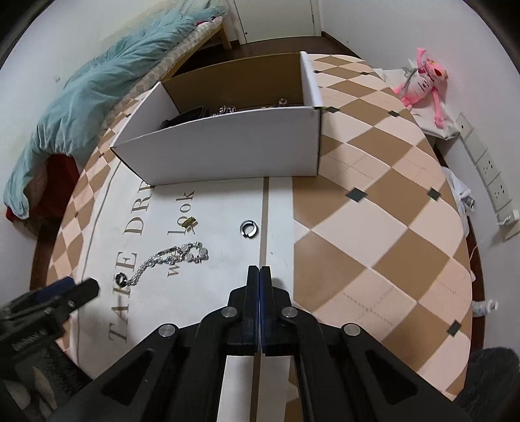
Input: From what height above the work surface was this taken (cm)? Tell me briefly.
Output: It's 13.9 cm up.
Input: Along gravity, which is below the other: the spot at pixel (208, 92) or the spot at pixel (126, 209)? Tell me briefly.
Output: It's the spot at pixel (126, 209).
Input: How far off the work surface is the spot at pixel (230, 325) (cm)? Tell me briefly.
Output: Its height is 5.8 cm.
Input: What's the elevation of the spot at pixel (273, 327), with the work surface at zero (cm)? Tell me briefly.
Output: Its height is 5.5 cm.
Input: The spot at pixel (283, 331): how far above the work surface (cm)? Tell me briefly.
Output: It's 5.6 cm up.
